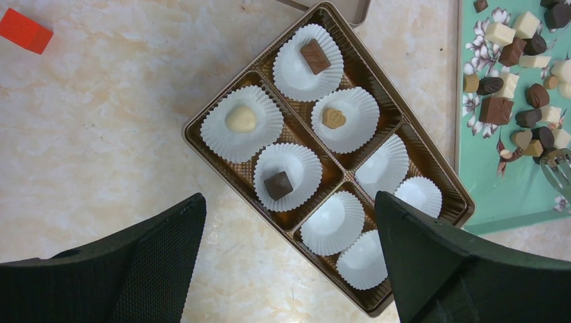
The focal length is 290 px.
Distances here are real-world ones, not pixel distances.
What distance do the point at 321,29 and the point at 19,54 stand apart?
0.978ft

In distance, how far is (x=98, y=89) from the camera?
29.5 cm

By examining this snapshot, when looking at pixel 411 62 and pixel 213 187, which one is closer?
pixel 213 187

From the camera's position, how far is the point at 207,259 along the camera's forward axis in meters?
0.349

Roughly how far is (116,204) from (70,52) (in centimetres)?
16.1

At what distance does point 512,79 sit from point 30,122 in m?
0.587

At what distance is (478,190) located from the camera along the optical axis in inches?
17.21

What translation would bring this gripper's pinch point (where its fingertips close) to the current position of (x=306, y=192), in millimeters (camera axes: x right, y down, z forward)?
(18, 17, 191)

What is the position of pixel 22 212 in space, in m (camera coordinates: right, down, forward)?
(-0.273, 0.052, 0.293)

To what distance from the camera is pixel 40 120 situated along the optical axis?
0.286 metres

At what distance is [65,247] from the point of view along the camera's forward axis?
307 millimetres

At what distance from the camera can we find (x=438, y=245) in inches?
3.34

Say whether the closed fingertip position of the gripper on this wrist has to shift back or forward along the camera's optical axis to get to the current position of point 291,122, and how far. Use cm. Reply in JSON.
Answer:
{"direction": "forward", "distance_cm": 18.0}

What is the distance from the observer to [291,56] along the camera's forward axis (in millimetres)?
327

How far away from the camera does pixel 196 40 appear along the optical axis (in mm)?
312

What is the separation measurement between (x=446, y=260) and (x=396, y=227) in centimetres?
3.7

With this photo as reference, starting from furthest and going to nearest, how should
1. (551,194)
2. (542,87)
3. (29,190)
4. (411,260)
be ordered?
(551,194), (542,87), (29,190), (411,260)

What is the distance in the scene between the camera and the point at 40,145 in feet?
0.947

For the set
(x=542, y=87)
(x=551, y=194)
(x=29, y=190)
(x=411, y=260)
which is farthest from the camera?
(x=551, y=194)

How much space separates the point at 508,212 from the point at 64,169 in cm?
60.7

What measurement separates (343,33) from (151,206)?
281 millimetres

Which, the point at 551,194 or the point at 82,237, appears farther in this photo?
the point at 551,194

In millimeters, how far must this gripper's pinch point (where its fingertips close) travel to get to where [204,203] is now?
44

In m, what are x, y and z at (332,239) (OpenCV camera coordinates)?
(0.053, 0.099, 0.367)

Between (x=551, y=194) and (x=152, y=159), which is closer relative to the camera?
(x=152, y=159)

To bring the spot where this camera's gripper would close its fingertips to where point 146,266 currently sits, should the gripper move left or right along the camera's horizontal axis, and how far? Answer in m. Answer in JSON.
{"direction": "left", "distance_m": 0.044}

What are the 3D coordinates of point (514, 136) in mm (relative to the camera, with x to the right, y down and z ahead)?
(335, -38, 429)
